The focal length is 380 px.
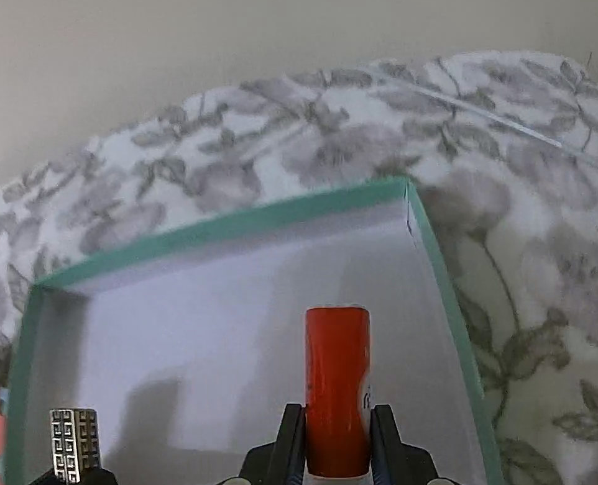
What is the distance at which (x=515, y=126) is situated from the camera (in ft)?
0.743

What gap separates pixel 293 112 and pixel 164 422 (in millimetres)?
224

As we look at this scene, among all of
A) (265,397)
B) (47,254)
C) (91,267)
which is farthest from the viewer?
(47,254)

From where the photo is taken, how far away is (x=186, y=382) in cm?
16.7

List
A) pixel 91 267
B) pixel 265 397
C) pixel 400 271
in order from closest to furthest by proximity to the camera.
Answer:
pixel 265 397 → pixel 400 271 → pixel 91 267

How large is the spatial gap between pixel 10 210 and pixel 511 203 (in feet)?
1.487

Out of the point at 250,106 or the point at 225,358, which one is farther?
the point at 250,106

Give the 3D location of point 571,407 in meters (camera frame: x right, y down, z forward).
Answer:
(0.116, 0.065, 0.121)

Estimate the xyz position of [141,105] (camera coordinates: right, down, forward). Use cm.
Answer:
(-15.7, -14.2, 34.4)

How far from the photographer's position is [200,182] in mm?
254

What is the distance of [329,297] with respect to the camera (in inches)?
6.96

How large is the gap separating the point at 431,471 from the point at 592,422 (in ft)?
0.347

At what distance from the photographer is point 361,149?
9.31 inches

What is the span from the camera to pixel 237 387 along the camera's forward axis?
0.160 metres

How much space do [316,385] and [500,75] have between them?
0.297 metres

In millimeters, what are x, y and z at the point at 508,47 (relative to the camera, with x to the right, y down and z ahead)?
(189, -198, 293)

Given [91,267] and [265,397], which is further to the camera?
[91,267]

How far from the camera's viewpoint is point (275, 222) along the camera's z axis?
190 mm

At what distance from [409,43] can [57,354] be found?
362 millimetres

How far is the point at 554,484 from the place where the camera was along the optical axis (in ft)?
0.343

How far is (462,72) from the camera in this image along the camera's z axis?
277 mm

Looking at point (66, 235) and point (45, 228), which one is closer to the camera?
point (66, 235)

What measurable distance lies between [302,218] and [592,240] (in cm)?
15.8
